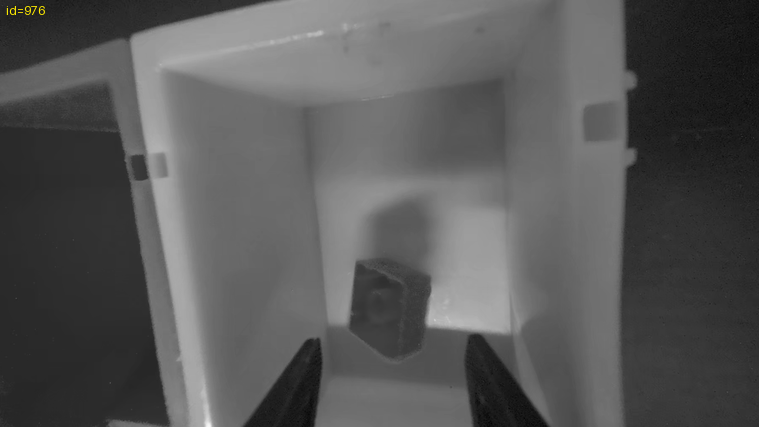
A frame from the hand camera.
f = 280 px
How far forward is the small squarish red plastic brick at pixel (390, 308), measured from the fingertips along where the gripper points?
27 millimeters
